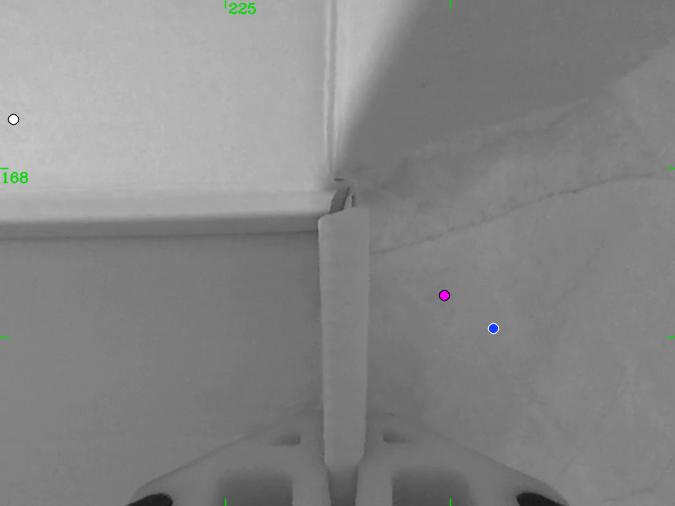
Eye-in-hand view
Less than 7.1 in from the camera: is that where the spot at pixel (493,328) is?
Yes.
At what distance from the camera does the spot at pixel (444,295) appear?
Looking through the camera, the spot at pixel (444,295) is about 4.5 in away.
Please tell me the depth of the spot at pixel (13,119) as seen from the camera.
The estimated depth of the spot at pixel (13,119) from the camera is 4.4 in.
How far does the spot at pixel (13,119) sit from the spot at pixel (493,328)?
Measured in 3D, the distance from the spot at pixel (493,328) to the spot at pixel (13,119) is 4.6 in.
